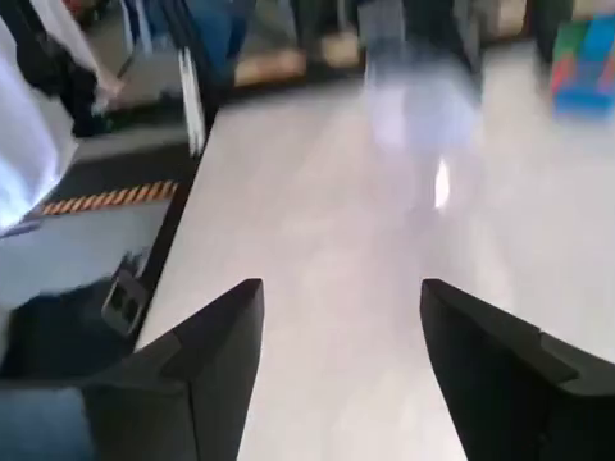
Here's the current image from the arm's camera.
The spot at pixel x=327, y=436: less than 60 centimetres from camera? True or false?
true
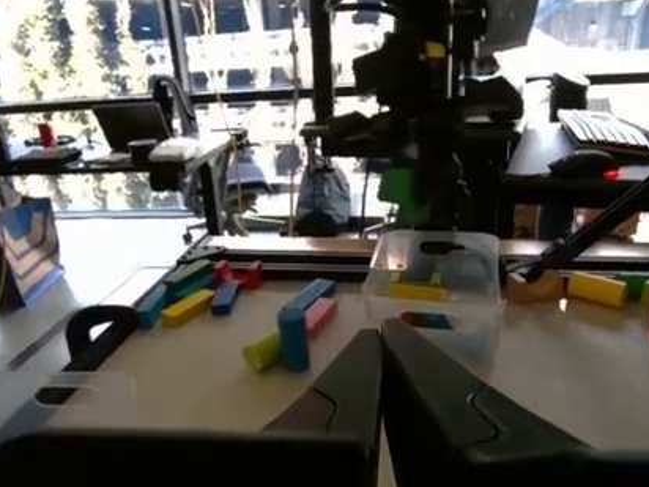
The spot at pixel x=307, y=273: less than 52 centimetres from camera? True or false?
false
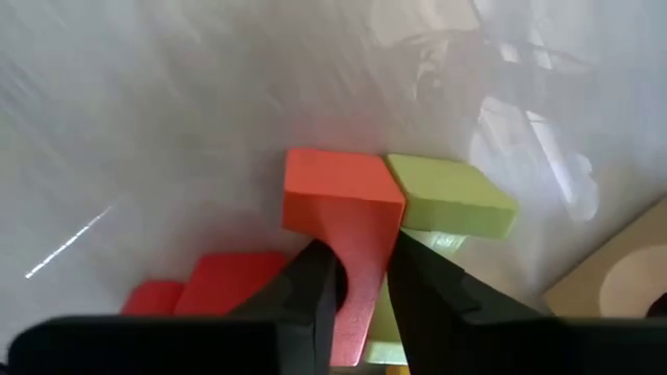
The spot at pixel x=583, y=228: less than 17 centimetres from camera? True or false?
true
